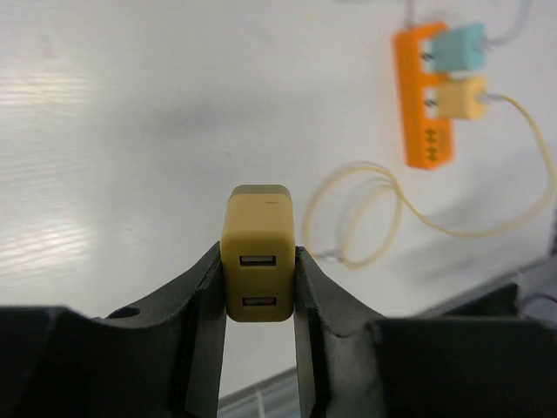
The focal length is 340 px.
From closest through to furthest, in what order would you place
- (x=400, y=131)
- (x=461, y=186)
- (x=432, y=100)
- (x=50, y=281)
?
(x=50, y=281), (x=432, y=100), (x=400, y=131), (x=461, y=186)

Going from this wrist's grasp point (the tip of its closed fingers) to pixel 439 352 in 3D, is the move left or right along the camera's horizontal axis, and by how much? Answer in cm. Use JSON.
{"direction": "right", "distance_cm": 2.1}

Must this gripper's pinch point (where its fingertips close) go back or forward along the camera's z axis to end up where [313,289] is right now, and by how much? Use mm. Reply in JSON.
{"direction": "back", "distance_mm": 52}

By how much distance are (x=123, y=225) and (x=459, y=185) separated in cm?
44.3

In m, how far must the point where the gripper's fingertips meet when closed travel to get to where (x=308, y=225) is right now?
0.245

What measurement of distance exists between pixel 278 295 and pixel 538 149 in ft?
2.087

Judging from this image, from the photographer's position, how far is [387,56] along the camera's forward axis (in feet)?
1.239

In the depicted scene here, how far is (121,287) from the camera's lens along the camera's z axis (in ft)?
1.042

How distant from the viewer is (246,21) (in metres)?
0.304

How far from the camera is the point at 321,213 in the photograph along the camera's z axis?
0.394 meters

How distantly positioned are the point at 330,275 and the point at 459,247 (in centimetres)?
23.9

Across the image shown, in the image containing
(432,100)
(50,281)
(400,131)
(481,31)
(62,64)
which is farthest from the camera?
(400,131)

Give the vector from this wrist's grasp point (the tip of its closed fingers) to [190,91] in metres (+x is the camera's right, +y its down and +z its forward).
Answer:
(-0.071, -0.123, 0.150)

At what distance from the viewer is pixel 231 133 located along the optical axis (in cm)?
32.5

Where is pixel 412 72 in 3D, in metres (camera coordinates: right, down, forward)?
(0.147, -0.151, 0.370)

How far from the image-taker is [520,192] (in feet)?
1.831

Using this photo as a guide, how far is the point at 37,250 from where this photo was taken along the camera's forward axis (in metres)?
0.280

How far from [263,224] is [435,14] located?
40.0cm

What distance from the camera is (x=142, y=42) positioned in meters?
0.274

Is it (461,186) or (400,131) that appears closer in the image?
(400,131)

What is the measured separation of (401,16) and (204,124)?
0.252m

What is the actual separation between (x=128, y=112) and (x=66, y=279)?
15.5cm

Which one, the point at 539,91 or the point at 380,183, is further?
the point at 539,91

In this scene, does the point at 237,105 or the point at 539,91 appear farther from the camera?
the point at 539,91

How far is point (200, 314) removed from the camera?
7.4 cm

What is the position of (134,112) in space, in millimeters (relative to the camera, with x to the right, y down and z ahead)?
(-120, -83, 285)

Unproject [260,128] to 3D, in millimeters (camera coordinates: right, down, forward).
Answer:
(-16, -82, 336)
